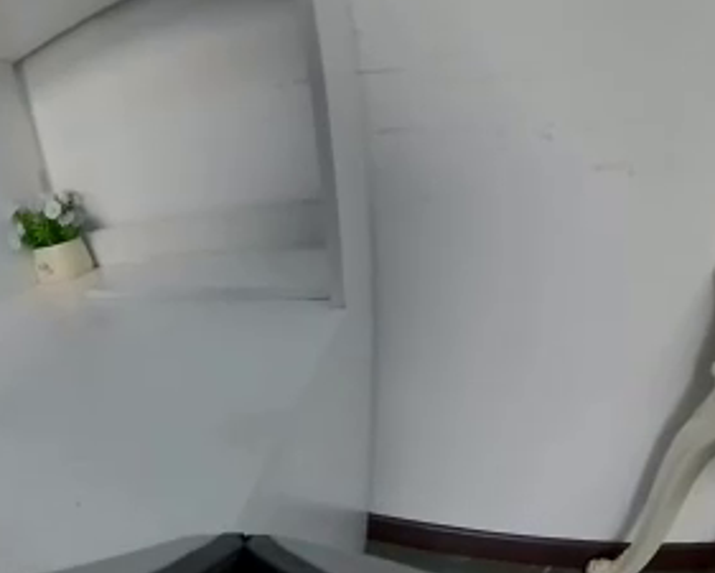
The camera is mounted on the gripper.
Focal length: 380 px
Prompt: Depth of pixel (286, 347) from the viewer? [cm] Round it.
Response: 34 cm.

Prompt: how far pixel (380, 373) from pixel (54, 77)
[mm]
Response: 896 mm.

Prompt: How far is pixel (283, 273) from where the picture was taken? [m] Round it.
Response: 0.53 m.

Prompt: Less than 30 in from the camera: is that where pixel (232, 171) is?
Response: Yes.

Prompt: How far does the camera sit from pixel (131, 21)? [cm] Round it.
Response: 56 cm.

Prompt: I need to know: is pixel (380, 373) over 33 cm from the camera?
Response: Yes.

